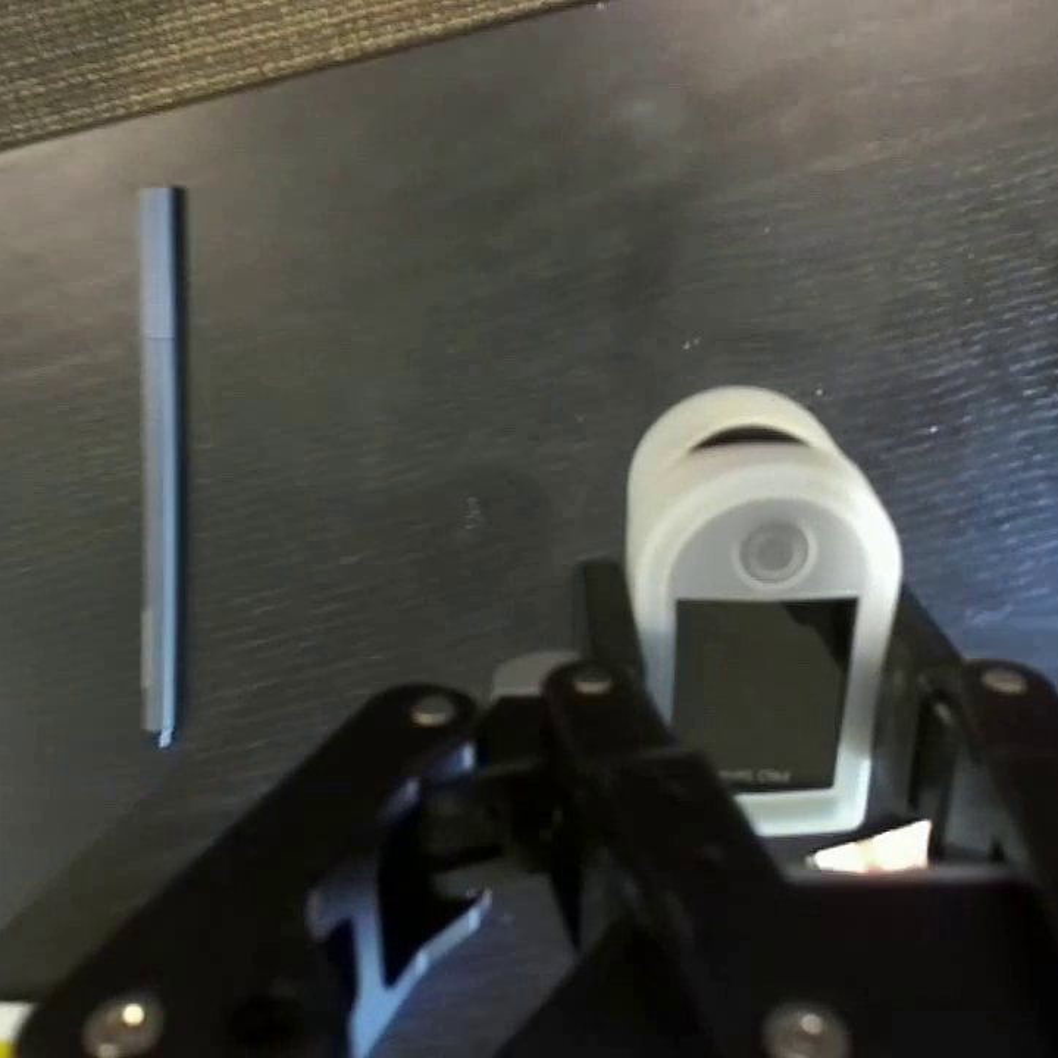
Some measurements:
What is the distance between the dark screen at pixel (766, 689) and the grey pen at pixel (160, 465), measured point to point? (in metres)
About 0.203 m.
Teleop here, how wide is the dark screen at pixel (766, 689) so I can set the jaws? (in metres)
Looks like 0.023 m.
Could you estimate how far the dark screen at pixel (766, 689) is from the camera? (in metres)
Somewhere near 0.147 m.
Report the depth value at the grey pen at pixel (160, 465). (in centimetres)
Its depth is about 29.4 cm.
